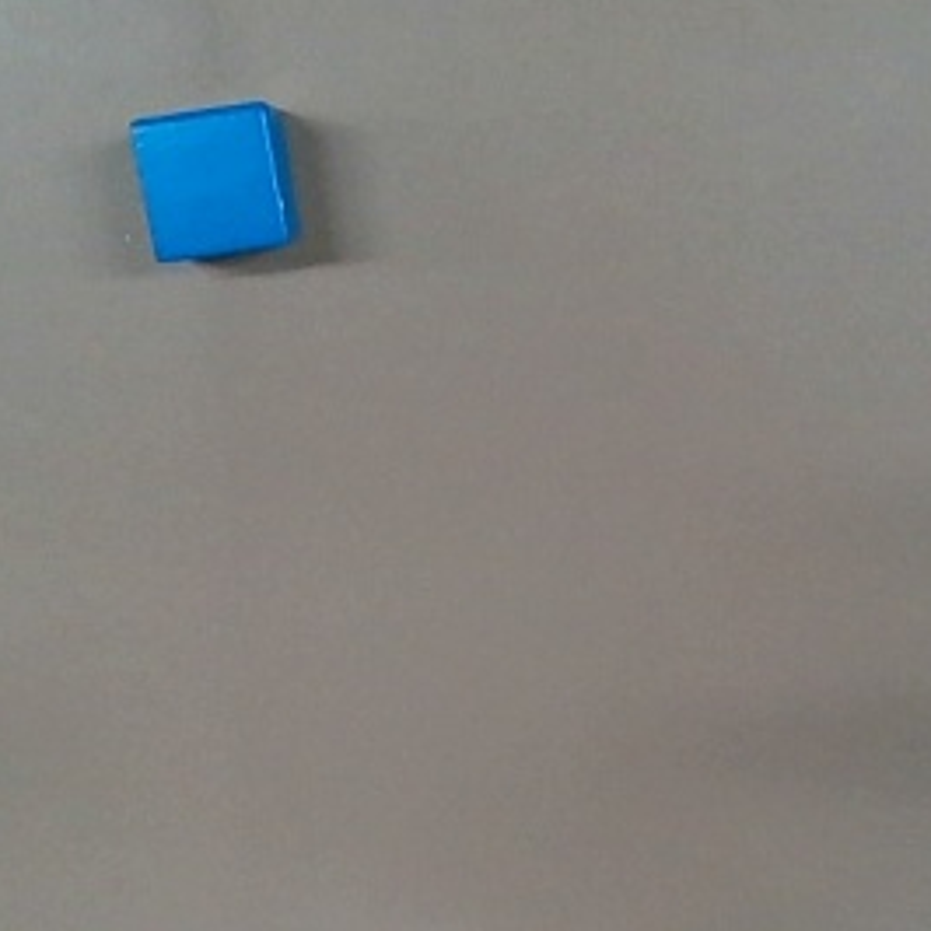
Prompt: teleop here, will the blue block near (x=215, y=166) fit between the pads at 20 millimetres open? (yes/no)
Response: no

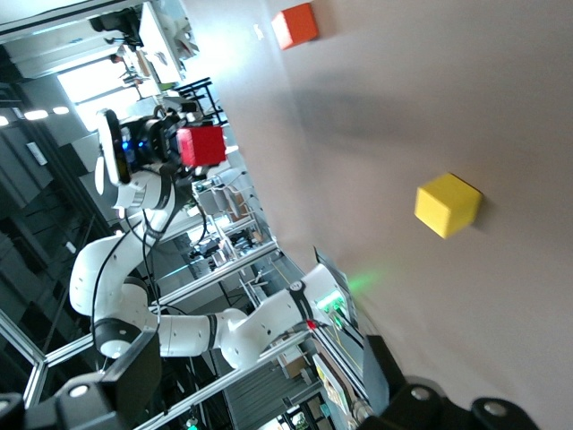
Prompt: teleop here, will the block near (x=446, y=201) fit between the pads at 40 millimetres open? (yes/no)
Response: no

